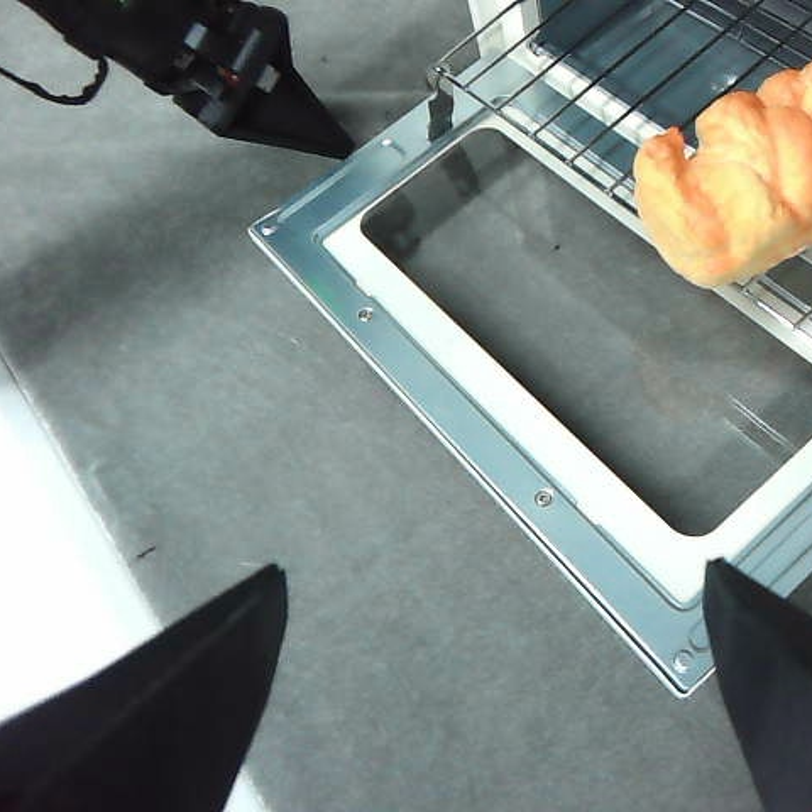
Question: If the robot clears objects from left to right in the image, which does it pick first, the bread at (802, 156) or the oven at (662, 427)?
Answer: the oven

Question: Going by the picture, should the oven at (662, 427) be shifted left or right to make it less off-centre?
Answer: left

